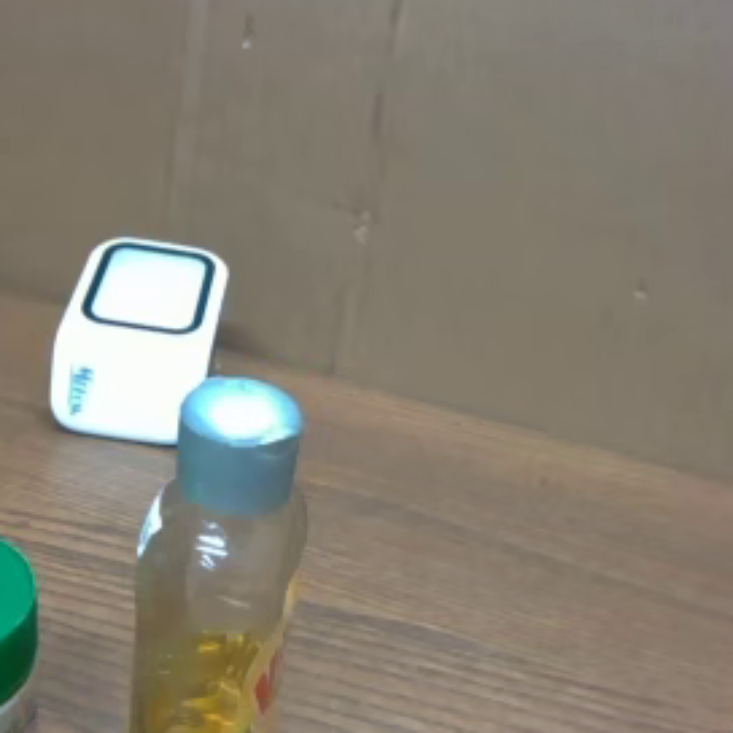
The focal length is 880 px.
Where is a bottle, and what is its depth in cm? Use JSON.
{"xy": [227, 524], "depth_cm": 21.7}
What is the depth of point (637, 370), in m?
0.595
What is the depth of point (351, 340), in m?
0.649
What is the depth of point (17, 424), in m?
0.516
